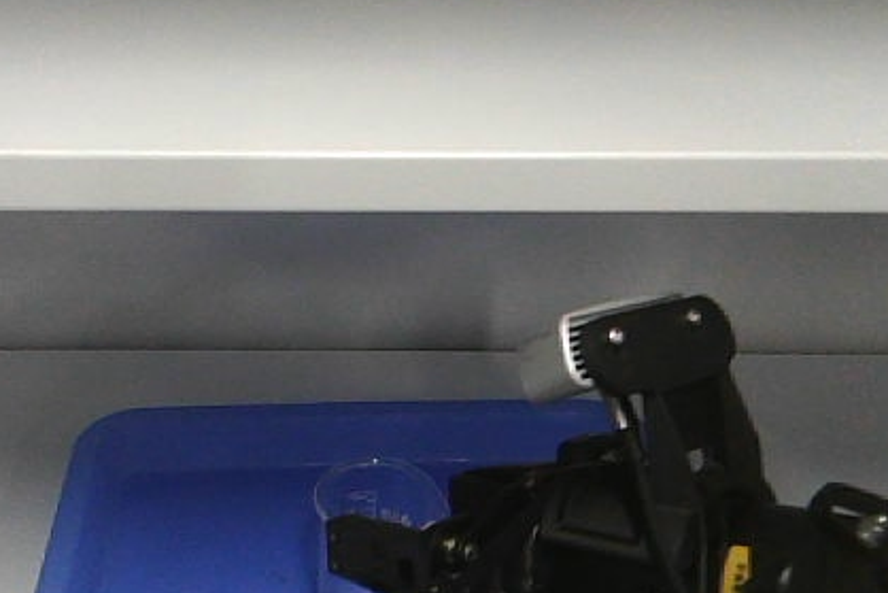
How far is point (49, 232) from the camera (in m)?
0.72
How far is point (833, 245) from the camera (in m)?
0.72
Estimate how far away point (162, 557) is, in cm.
55.0
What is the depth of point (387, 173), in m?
0.31
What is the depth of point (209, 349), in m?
0.75
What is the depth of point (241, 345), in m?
0.76
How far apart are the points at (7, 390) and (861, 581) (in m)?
0.55
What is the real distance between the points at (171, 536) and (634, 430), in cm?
31.3
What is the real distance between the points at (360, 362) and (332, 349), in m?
0.03
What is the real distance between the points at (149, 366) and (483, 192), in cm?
45.3
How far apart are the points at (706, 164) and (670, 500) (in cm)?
10.0
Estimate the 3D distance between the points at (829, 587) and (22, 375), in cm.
55.2
